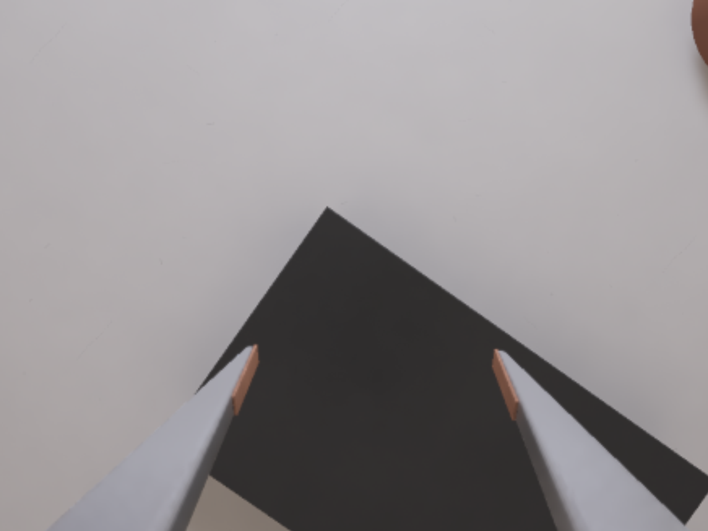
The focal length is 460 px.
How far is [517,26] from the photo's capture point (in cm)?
26.6

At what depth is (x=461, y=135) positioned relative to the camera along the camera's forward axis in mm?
270

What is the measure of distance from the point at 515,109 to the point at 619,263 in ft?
0.371

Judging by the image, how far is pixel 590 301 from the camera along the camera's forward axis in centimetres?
27.3

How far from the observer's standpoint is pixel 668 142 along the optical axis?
0.875ft

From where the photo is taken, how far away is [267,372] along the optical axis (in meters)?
0.235

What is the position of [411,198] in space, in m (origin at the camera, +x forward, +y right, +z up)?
(0.273, 0.035, 0.040)

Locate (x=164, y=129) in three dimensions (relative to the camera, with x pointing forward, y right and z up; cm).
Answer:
(27.4, -11.3, 8.2)

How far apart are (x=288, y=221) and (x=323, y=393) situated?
0.103 m

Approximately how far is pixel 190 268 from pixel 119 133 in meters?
0.091

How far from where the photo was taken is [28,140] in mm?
277

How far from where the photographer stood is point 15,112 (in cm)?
27.6

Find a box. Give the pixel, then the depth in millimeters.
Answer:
(405, 418), 234 millimeters

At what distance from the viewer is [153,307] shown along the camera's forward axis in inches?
11.01

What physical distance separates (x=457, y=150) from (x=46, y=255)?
254 mm
